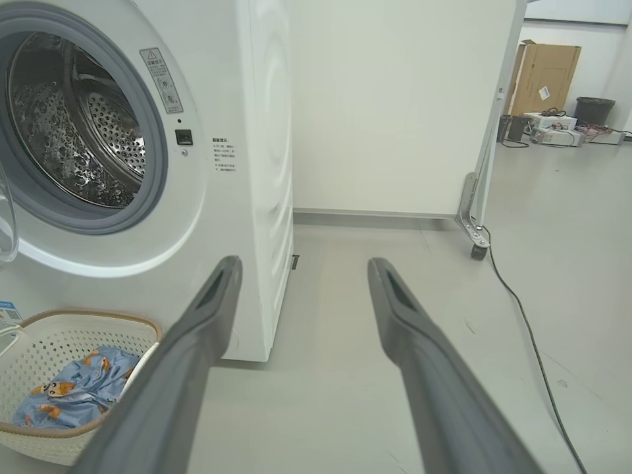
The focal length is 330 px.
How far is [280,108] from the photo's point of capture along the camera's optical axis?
0.65 metres

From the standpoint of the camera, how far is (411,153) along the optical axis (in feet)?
3.49

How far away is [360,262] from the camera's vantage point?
1031 millimetres

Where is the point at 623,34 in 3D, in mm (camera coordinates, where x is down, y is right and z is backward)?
(-1500, 2280, -2515)

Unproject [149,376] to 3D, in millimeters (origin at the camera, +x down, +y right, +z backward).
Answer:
(29, -35, -64)

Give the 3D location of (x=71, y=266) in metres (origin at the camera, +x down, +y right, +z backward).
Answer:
(0.052, -0.438, -0.539)

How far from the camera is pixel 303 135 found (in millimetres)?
1041

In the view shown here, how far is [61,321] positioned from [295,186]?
0.77 meters

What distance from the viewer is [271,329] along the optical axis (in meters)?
0.65

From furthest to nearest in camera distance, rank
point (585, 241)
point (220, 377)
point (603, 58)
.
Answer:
point (603, 58) > point (585, 241) > point (220, 377)

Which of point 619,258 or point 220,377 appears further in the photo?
point 619,258

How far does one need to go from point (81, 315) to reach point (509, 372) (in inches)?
33.95

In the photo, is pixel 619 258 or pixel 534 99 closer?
pixel 619 258

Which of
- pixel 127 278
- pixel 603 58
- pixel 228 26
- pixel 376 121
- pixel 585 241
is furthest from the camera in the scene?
pixel 603 58

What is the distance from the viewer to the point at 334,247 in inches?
43.62

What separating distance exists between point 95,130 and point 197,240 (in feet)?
1.50

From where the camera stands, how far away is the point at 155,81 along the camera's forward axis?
0.41 metres

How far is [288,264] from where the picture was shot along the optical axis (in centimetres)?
89.0

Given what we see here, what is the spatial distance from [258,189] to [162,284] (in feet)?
0.80

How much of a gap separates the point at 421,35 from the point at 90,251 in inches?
37.54

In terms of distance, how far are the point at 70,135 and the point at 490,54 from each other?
3.478 ft

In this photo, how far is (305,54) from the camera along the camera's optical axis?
940mm

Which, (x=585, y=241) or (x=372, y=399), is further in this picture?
(x=585, y=241)
